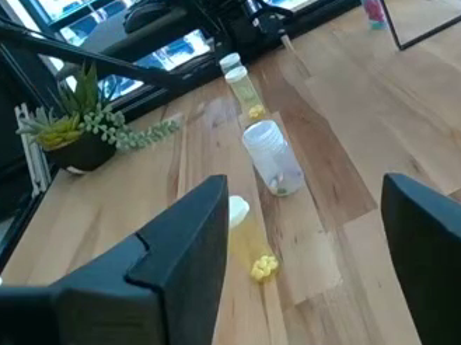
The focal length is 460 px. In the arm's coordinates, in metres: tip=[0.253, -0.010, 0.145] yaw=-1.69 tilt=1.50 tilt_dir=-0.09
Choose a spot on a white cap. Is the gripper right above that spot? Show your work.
White cap: at (240, 206)
Spot straight below the gripper: below the picture
Gap right in the picture ≈ -0.077 m
Gap up in the picture ≈ 0.155 m
Picture right, in the arm's axes = (cos(yaw), sin(yaw)) = (cos(-1.69), sin(-1.69)) = (-0.119, -0.993)
Picture up, in the arm's axes = (-sin(yaw), cos(yaw)) = (0.993, -0.119)
Move = gap right · picture right + gap up · picture up = -0.077 · (-0.119, -0.993) + 0.155 · (0.993, -0.119) = (0.163, 0.058) m
New position = tip + move = (0.253, -0.010) + (0.163, 0.058) = (0.416, 0.048) m
Length of the move = √(0.163² + 0.058²) = 0.173 m
Lined up (within 0.02 m)? 0.173 ≥ 0.02, so no
